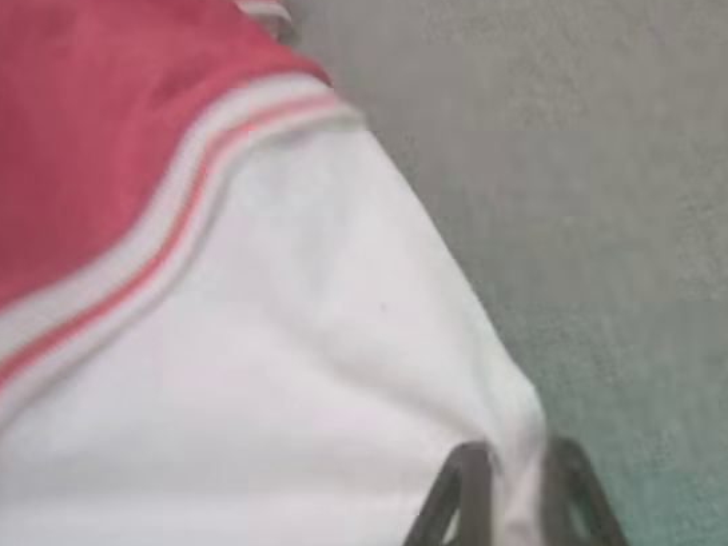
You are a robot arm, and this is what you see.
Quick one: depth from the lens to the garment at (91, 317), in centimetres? 14.3 cm.
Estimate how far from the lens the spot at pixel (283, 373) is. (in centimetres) Maybe 12.7 cm.
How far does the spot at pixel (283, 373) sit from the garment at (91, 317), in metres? Close to 0.042 m.
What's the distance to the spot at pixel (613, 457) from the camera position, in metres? Its depth is about 0.118 m.
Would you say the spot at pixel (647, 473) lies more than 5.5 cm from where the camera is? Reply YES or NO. YES
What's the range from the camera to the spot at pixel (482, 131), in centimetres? 18.1 cm, roughly.
